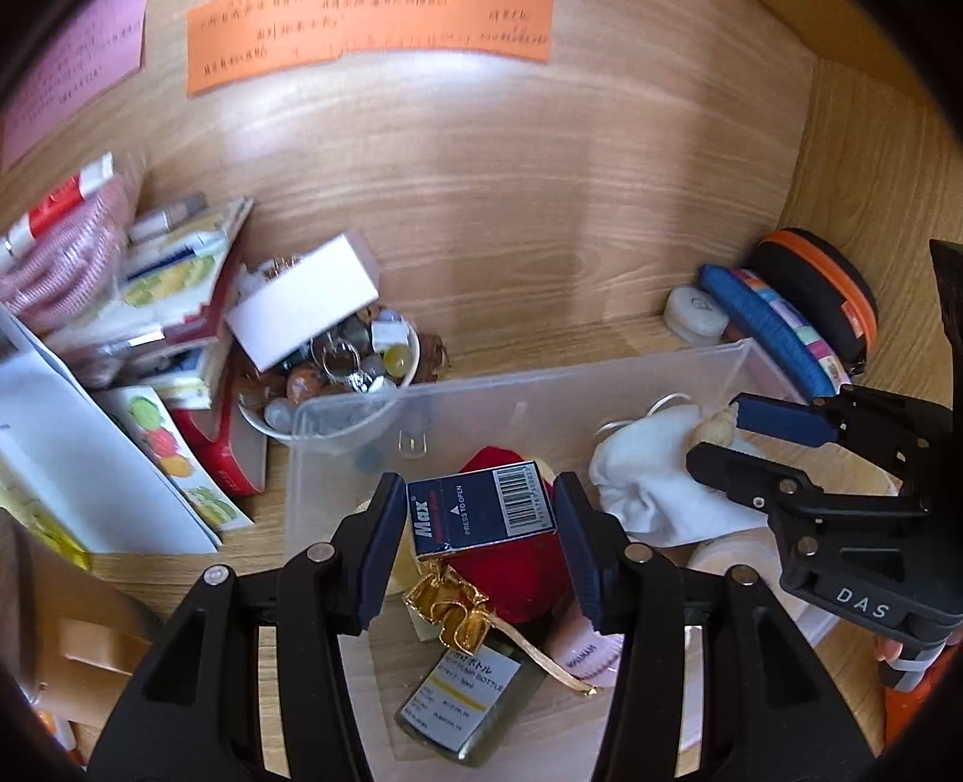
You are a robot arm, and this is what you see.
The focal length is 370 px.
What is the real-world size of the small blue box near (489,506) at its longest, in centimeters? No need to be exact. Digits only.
4
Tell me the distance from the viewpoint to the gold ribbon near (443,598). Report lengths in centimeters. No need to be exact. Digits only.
11
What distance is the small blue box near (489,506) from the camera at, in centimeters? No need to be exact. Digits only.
12
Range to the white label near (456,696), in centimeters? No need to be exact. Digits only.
9
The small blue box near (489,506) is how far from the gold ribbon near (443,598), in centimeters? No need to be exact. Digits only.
4
